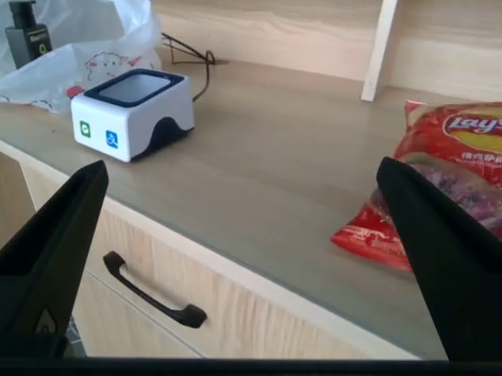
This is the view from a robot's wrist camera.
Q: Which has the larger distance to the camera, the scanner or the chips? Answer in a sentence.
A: The scanner lies farther out.
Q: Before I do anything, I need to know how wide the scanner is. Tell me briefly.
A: Best guess: 14.0 cm.
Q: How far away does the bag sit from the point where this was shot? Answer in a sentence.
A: It's roughly 49.8 cm from the lens.
